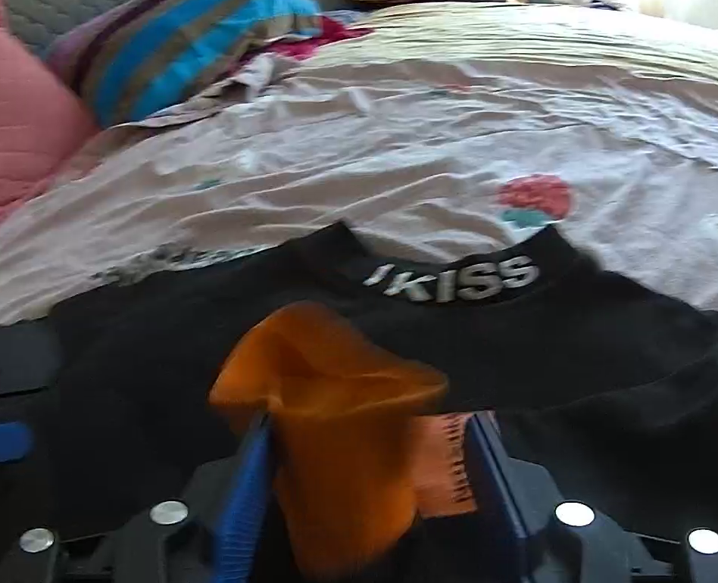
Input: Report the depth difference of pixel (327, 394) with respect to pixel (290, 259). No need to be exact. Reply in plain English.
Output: Approximately -151 millimetres.
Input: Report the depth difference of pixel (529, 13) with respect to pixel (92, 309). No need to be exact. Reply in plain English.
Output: Approximately 844 millimetres.
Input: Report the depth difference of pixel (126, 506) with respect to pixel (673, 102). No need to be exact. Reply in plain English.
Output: Approximately -262 millimetres.
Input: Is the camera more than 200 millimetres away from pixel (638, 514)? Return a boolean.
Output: False
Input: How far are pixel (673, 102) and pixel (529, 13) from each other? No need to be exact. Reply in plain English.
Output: My estimate is 923 millimetres.
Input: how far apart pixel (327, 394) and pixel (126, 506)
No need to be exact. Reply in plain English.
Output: Looks like 121 millimetres.
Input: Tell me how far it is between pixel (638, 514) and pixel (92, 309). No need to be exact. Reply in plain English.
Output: Around 331 millimetres.
